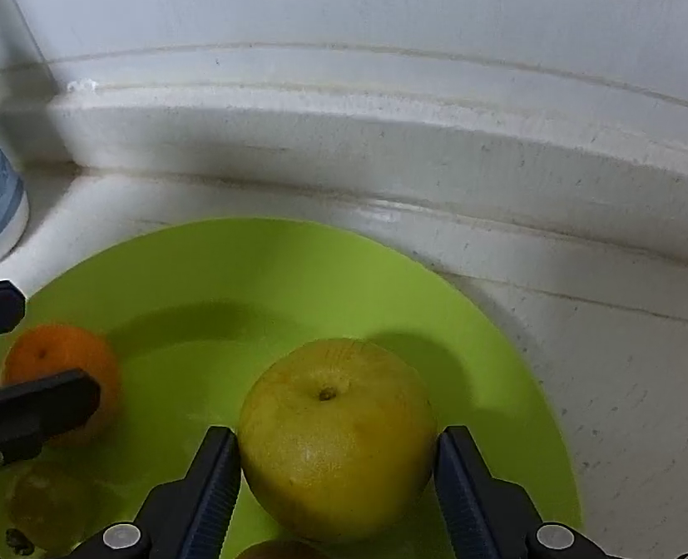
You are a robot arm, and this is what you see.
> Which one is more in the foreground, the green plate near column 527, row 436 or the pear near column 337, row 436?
pear
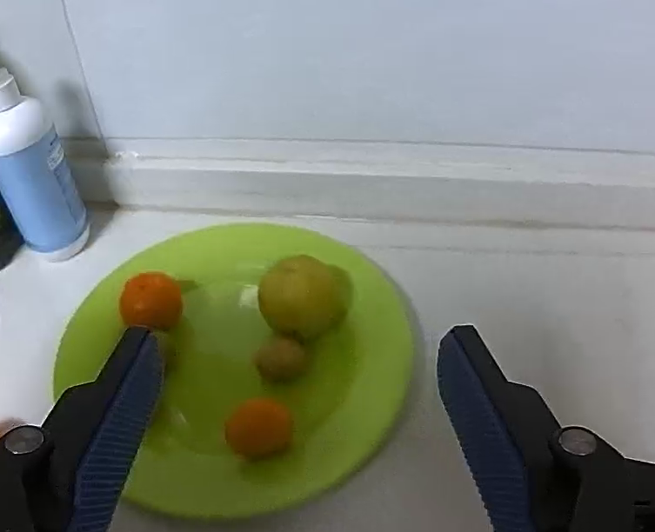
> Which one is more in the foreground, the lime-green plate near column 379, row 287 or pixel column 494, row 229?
lime-green plate near column 379, row 287
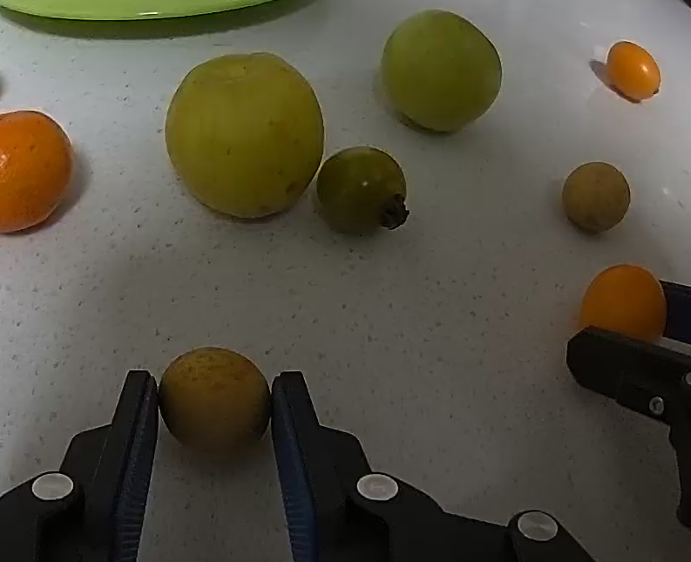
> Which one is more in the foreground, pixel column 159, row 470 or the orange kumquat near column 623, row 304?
pixel column 159, row 470
